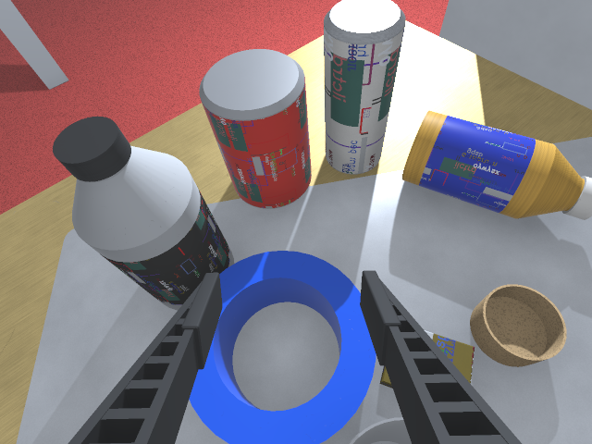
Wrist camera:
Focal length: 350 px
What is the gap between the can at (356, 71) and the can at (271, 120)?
approximately 1.8 centimetres
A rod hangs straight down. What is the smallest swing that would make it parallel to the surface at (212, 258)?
approximately 0°
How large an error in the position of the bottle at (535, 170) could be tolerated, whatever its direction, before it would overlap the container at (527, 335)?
approximately 5.8 centimetres
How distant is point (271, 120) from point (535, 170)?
approximately 18.6 centimetres
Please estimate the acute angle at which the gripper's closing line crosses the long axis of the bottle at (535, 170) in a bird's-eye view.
approximately 30°
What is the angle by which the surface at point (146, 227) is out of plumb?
approximately 36°
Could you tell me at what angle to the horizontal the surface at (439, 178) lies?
approximately 82°
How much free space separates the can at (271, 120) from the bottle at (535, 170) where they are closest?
approximately 7.8 centimetres
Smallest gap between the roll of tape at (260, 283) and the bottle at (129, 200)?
approximately 1.1 centimetres
